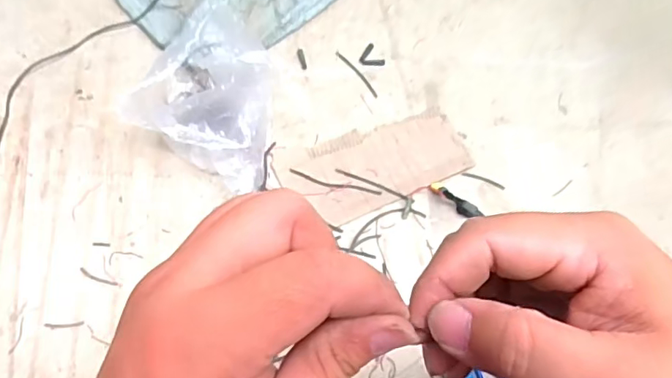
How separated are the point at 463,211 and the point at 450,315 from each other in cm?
64.4

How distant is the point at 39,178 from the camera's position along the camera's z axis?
81.8cm

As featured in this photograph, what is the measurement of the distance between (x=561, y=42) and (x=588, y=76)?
8.3 cm

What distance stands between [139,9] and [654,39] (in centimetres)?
93.5

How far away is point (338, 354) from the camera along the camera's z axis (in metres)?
0.165

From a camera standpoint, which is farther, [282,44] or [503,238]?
[282,44]

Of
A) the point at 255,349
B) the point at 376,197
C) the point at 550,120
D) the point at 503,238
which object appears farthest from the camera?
the point at 550,120

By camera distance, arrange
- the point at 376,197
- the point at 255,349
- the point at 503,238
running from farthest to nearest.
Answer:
the point at 376,197
the point at 503,238
the point at 255,349

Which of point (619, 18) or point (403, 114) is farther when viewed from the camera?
point (619, 18)

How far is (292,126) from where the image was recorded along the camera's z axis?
87.7 centimetres

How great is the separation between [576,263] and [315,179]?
2.218ft

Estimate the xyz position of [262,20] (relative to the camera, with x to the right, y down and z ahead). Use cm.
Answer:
(-13.0, -29.7, 94.5)

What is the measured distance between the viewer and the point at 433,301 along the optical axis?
181mm

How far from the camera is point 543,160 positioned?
88.1 cm

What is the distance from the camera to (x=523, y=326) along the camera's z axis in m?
0.162

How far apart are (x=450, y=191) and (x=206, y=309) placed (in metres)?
0.712

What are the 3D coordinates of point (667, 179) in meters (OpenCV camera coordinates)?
(0.546, -0.016, 0.885)

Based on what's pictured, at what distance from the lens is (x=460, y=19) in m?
0.987

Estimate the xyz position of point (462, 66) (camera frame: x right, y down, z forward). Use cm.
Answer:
(22.3, -21.5, 94.9)

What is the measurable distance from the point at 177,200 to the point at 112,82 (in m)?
0.248

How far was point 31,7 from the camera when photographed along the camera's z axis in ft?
3.133

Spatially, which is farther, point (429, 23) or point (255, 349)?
point (429, 23)

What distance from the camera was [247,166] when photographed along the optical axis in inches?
30.96
